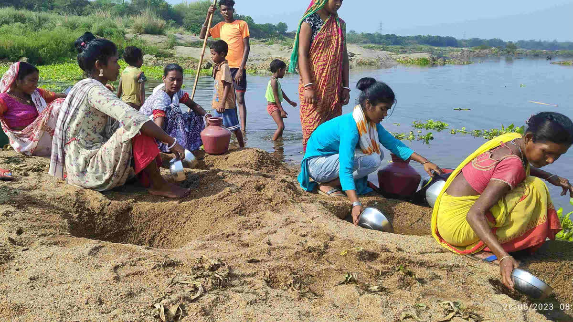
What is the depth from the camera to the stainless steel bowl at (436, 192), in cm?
380.5
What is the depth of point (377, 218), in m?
3.33
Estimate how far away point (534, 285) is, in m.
2.41
